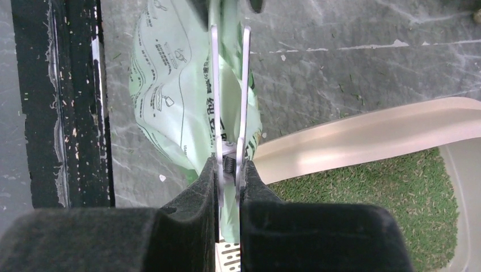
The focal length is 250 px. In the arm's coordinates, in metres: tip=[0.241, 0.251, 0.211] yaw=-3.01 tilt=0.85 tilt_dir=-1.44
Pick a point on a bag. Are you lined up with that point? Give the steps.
Bag: at (171, 68)
Spot straight below the gripper: (241, 144)
Gap right in the image ≈ -0.060 m
Gap up in the image ≈ 0.074 m
Image right, in the arm's axes = (cos(yaw), sin(yaw)) = (cos(-3.01), sin(-3.01)) = (-0.991, -0.131)
Image up, in the arm's axes = (-sin(yaw), cos(yaw)) = (0.131, -0.991)
Move = gap right * image right + gap up * image up = -0.060 * (-0.991, -0.131) + 0.074 * (0.131, -0.991) = (0.069, -0.065) m
Goal = tip + move = (0.241, 0.251) + (0.069, -0.065) = (0.310, 0.186) m
Length of the move = sqrt(0.069^2 + (-0.065)^2) = 0.095 m
Lined up (within 0.02 m)? 0.095 >= 0.02, so no
